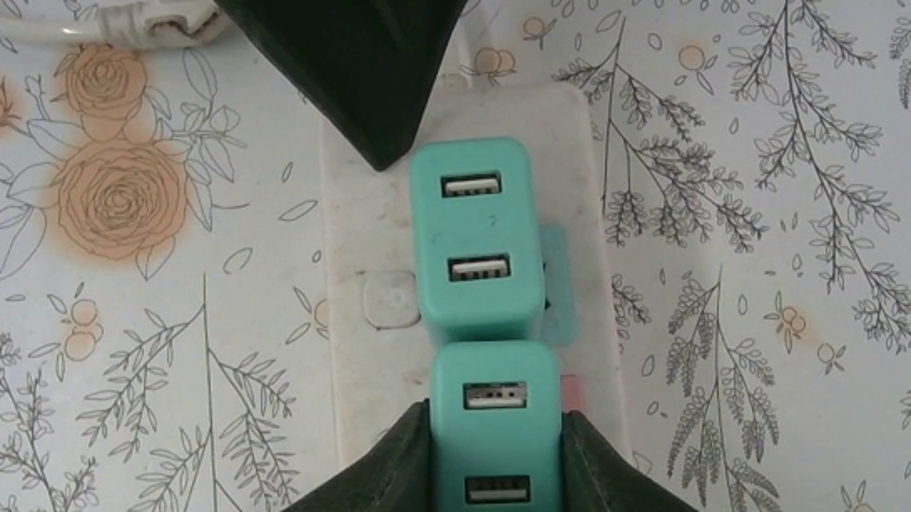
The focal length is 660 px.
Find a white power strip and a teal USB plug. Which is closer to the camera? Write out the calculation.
White power strip: pixel (380, 342), depth ≈ 17.5 cm
Teal USB plug: pixel (495, 390), depth ≈ 12.8 cm
Comparison: 12.8 < 17.5
Closer: teal USB plug
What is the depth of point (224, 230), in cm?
21.0
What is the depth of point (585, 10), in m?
0.23
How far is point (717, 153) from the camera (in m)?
0.22
